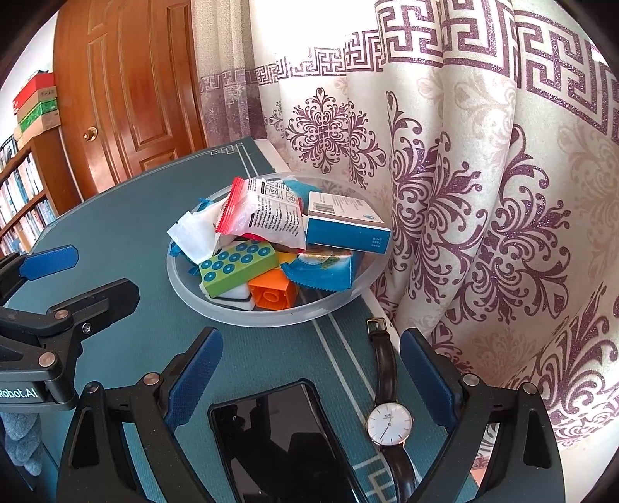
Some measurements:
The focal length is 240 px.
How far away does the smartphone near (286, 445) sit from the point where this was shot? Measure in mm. Close to 114 millimetres.
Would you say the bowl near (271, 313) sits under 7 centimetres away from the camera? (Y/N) N
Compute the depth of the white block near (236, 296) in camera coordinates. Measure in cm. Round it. I'd estimate 18 centimetres.
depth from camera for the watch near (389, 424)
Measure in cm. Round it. It's 12 centimetres away.
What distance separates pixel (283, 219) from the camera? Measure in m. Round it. About 0.17 metres from the camera.
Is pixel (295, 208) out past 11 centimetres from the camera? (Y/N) Y
